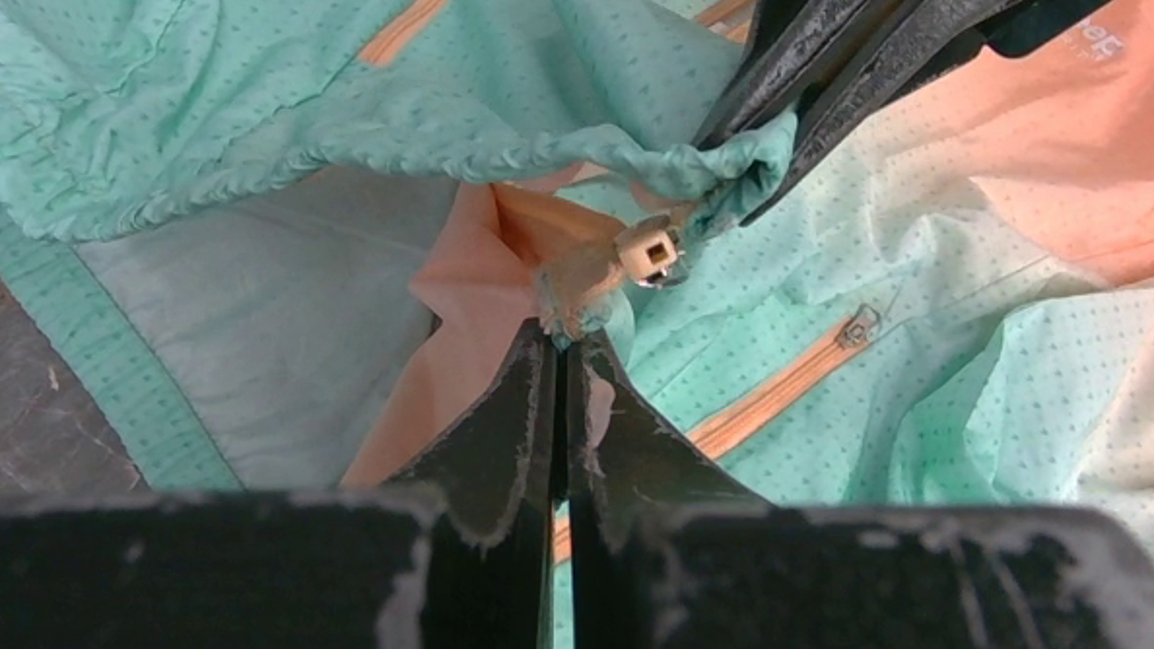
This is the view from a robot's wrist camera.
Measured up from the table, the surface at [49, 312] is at 0.0 cm.
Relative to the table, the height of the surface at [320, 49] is 1.8 cm.
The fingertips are 13.3 cm off the table.
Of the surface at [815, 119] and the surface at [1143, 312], the surface at [815, 119] is higher.
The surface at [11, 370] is 0.0 cm above the table.
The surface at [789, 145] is 17.1 cm above the table.
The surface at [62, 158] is 6.1 cm above the table.
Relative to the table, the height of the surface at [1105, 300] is 2.3 cm.
